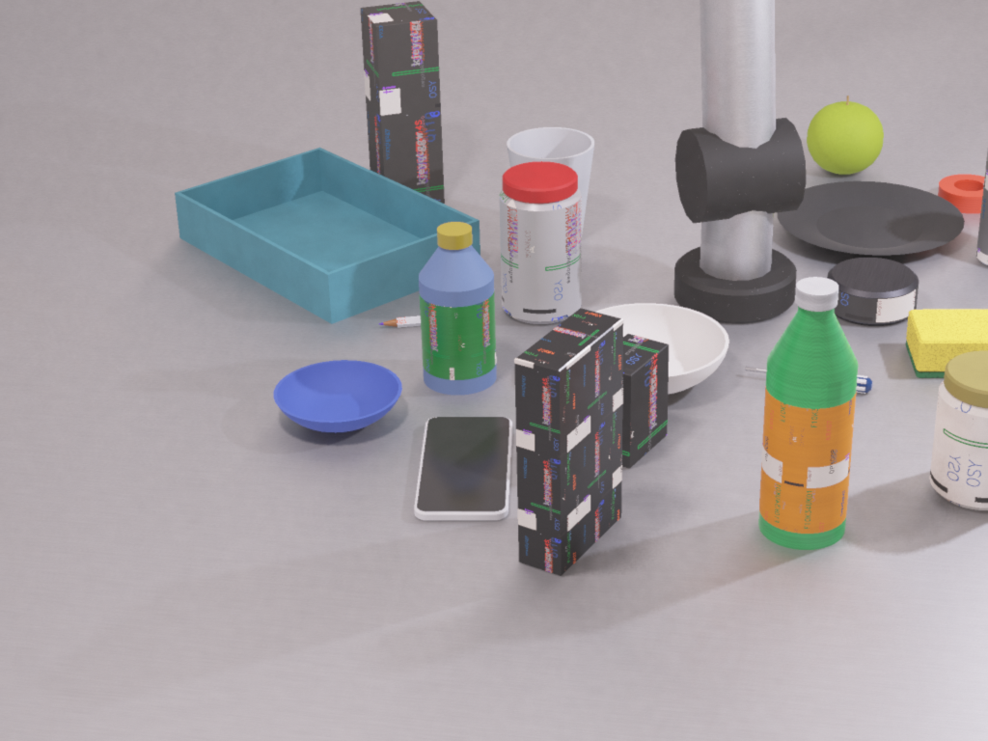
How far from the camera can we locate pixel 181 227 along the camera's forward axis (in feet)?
6.287

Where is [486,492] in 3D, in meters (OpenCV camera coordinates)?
(-0.006, 0.097, 1.457)

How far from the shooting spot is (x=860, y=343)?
1.682 meters

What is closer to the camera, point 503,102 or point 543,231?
point 543,231

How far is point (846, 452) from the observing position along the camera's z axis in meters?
1.363

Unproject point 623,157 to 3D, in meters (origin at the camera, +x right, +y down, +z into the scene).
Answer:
(0.148, -0.243, 2.096)

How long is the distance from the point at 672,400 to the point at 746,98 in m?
0.285

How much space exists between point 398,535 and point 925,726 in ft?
1.409

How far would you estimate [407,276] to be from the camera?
1.786 metres

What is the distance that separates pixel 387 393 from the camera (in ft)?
5.228

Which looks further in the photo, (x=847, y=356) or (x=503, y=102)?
(x=503, y=102)

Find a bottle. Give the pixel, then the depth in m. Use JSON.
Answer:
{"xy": [808, 425], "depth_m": 1.338}

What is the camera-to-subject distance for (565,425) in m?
1.313

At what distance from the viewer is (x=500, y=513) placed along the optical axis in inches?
56.40

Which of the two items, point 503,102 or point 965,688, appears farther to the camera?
point 503,102

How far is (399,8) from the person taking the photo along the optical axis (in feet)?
6.330

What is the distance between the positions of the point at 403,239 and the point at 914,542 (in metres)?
0.707

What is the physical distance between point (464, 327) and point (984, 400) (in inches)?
17.59

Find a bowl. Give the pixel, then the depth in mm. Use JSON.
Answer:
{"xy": [338, 395], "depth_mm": 1611}
